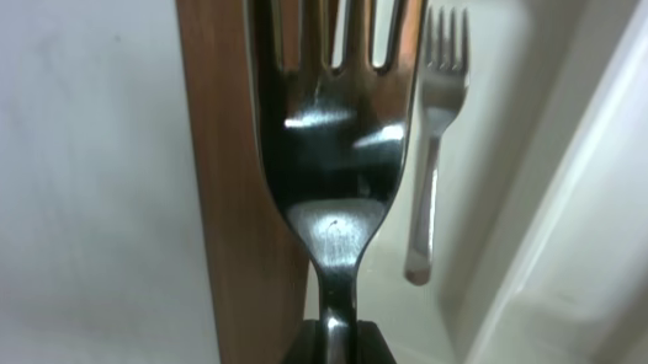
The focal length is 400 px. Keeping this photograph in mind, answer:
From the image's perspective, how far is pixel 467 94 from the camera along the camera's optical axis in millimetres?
226

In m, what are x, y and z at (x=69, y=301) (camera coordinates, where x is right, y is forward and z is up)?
(-0.198, 0.311, -0.094)

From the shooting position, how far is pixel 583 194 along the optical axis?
0.224 metres

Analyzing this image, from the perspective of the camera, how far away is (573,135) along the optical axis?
210 millimetres

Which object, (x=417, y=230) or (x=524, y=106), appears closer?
(x=524, y=106)

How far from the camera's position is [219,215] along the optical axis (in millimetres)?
385

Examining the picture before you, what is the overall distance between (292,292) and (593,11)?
316mm

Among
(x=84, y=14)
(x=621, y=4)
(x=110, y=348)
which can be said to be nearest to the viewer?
(x=621, y=4)

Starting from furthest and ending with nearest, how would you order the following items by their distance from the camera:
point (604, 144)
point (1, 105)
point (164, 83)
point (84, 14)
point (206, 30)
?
1. point (164, 83)
2. point (206, 30)
3. point (84, 14)
4. point (1, 105)
5. point (604, 144)

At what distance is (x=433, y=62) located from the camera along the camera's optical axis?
8.75 inches

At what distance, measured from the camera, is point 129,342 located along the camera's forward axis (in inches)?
15.15

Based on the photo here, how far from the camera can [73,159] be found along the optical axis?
279 millimetres

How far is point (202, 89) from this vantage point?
0.324 metres

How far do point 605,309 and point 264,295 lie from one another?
0.294m

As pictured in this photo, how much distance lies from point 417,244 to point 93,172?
9.50 inches

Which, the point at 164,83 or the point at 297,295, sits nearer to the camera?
the point at 164,83

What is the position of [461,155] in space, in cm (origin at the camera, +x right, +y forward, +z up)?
(8.4, 24.2, 1.6)

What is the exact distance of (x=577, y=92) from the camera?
0.200 meters

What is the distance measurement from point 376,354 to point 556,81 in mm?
190

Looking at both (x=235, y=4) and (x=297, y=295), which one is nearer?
(x=235, y=4)

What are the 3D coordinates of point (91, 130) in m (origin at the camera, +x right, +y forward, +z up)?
(-0.163, 0.284, 0.036)

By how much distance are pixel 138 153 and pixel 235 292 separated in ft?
0.612

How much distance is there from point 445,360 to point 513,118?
0.555ft
